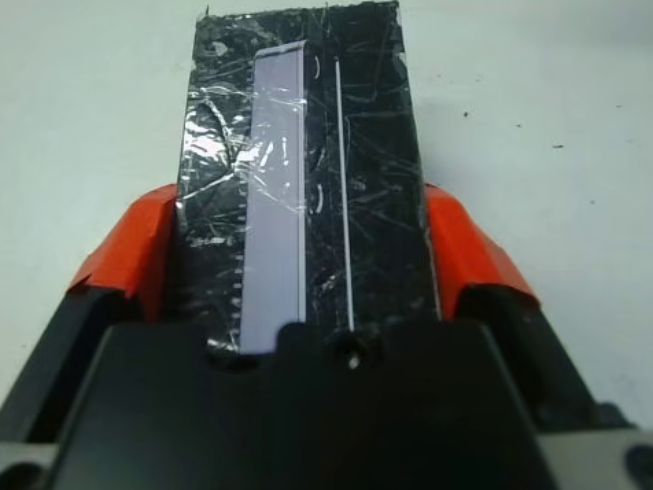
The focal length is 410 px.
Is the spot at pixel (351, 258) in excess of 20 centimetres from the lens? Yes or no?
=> no
